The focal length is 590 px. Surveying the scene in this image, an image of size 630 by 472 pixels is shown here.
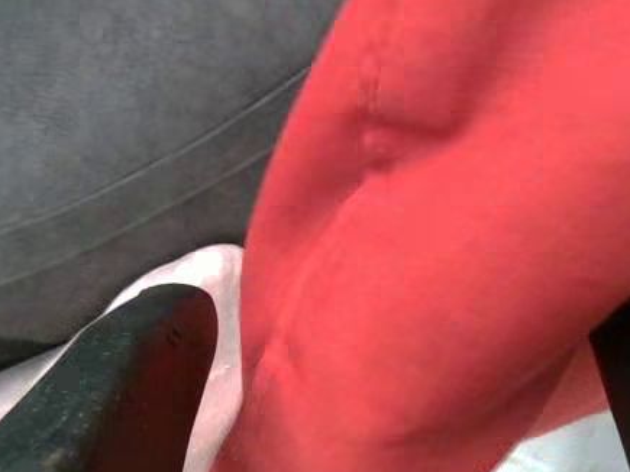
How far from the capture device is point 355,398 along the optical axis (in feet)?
0.242

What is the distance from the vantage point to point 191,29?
38.5cm

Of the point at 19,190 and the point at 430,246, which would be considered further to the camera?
the point at 19,190

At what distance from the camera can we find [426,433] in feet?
0.241

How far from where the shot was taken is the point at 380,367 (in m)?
0.071

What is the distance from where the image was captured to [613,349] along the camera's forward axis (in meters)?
0.082

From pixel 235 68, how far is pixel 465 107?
1.127 ft

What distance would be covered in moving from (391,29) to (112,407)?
0.051 meters

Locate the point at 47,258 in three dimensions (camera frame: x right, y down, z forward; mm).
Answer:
(-185, 16, 422)

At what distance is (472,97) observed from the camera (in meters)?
0.068

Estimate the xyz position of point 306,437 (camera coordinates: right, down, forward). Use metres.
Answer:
(-0.001, 0.028, 0.081)

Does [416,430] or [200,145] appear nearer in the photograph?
[416,430]

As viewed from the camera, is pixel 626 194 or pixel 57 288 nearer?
pixel 626 194

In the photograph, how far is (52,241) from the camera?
415mm

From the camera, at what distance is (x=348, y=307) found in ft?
0.247

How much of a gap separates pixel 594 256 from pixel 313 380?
3.9 cm

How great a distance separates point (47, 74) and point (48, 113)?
25 millimetres

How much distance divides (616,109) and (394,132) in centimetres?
2.5

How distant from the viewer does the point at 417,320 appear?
0.225ft

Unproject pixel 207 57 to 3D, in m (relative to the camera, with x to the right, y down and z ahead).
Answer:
(-0.068, -0.113, 0.388)
